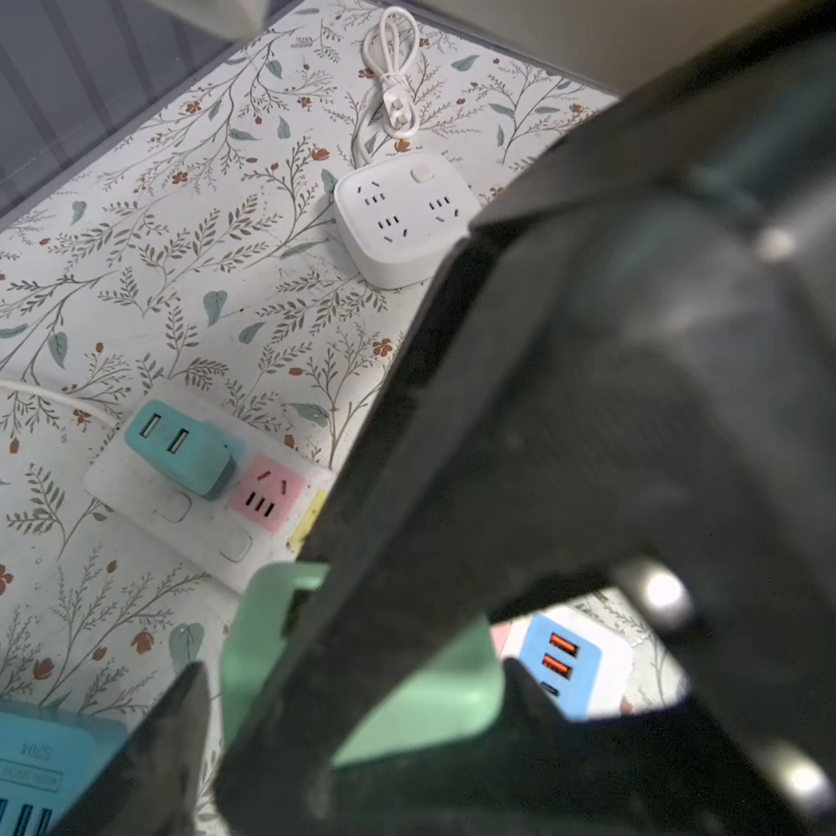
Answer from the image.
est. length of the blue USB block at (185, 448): 5.5 cm
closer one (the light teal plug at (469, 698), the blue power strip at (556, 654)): the light teal plug
